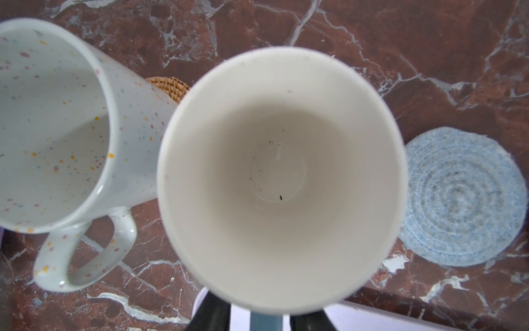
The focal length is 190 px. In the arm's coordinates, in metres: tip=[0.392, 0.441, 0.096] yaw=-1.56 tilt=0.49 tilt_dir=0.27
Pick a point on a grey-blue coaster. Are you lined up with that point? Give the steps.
Grey-blue coaster: at (467, 194)
Going straight down, the gripper lands at: (267, 223)
Offset right in the image ≈ 0.166 m
Offset up in the image ≈ 0.027 m
Image right, in the arm's axes = (cos(yaw), sin(yaw)) = (cos(-1.56), sin(-1.56)) = (0.011, -1.000)
Image up, in the arm's axes = (-sin(yaw), cos(yaw)) = (1.000, 0.011)
Move = offset right · image right + offset up · image up = 0.166 · (0.011, -1.000) + 0.027 · (1.000, 0.011) = (0.029, -0.166) m
Goal = tip + move = (0.392, 0.441) + (0.029, -0.166) = (0.421, 0.275) m
Distance to move = √(0.029² + (-0.166)²) = 0.169 m
Lined up (within 0.02 m)? 0.169 ≥ 0.02, so no
